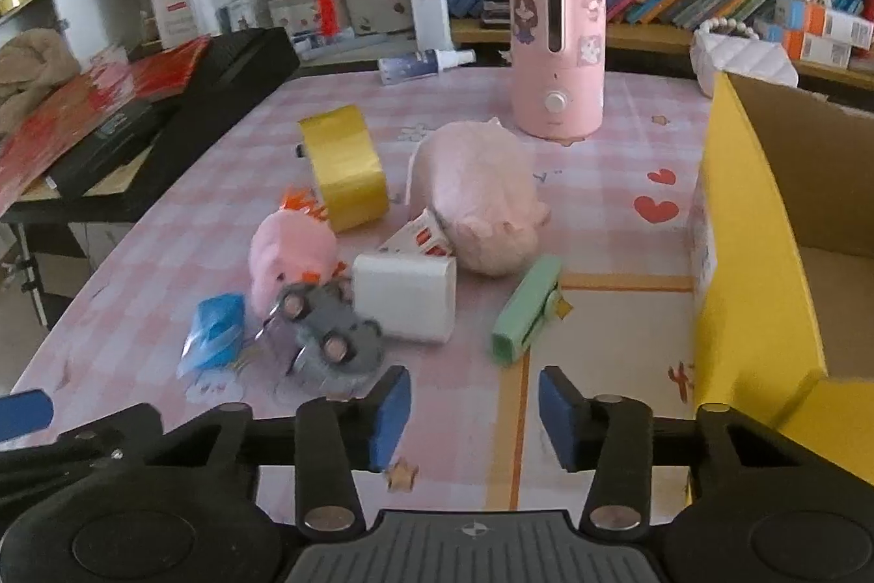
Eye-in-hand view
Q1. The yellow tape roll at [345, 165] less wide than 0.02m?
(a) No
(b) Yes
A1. (a) No

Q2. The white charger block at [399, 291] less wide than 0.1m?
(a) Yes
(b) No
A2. (a) Yes

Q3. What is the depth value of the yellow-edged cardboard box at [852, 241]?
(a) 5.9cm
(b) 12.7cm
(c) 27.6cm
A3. (c) 27.6cm

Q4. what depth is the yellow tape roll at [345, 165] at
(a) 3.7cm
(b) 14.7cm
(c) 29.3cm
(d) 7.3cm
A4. (c) 29.3cm

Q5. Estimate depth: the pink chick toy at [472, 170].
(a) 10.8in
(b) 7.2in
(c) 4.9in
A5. (a) 10.8in

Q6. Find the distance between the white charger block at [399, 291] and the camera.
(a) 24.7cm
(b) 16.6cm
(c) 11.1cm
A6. (a) 24.7cm

